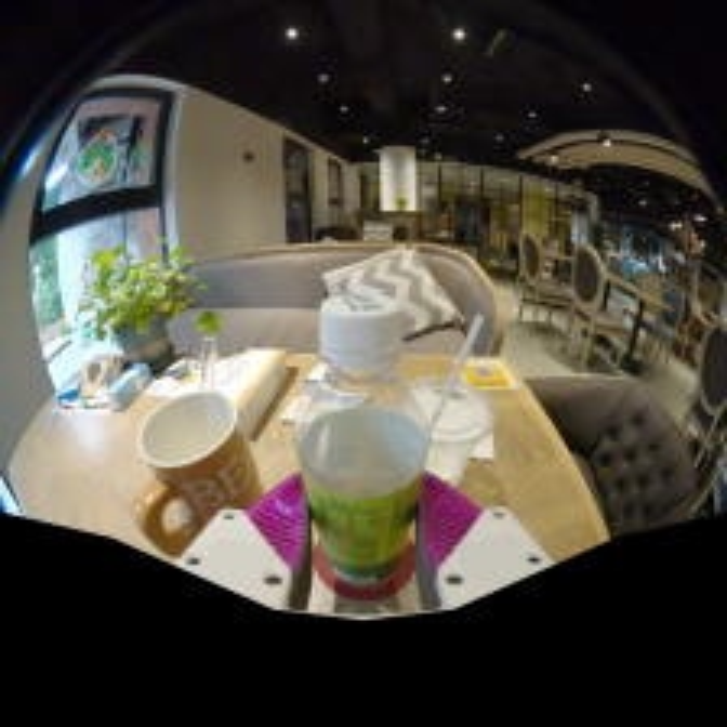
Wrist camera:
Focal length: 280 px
Straight-line distance, the tan mug at [196, 465] to the point at [219, 326], in cm? Round it. Answer in JSON. -> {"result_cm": 43}
The point at [485, 183] — depth, in cm? Round it. Answer in JSON. -> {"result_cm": 476}
How far is the point at [569, 206] beyond the point at [238, 504] as seen from the camera, in cm? Round it. Answer in JSON. -> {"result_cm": 414}
Which has more distance from the camera: the tan mug at [196, 465] or the point at [371, 170]? Answer in JSON. -> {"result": "point at [371, 170]"}
The point at [228, 345] is how far from the camera, in cm? Round it. Answer in JSON. -> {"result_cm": 110}
